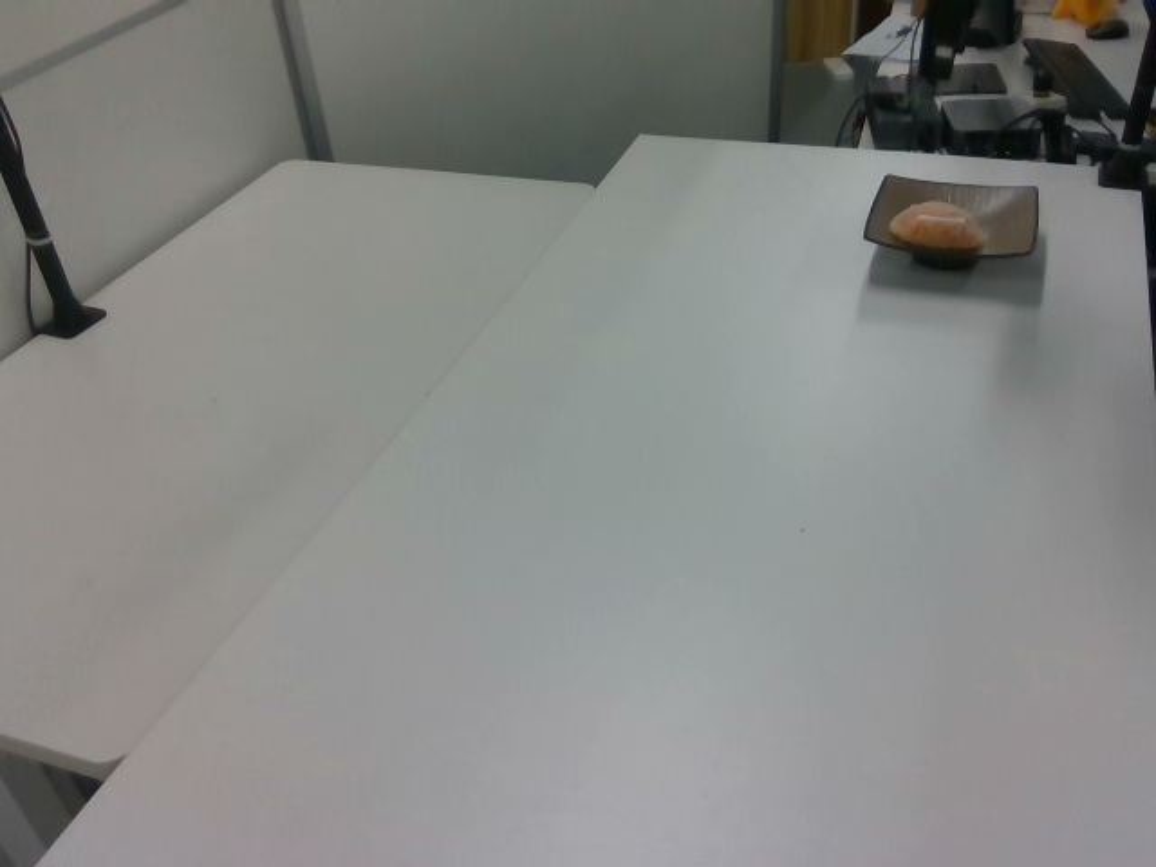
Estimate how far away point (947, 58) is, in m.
1.151
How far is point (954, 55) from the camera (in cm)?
115.3
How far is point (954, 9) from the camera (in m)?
1.108
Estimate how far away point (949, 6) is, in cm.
110.9
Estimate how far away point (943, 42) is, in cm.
114.2
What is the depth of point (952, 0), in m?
1.108
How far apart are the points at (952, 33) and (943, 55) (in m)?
0.032
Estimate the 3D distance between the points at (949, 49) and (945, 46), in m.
0.009
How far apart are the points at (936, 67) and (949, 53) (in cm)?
1.9
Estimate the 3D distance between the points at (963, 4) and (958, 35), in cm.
2.9
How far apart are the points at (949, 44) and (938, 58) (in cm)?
1.8
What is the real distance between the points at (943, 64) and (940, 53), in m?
0.013
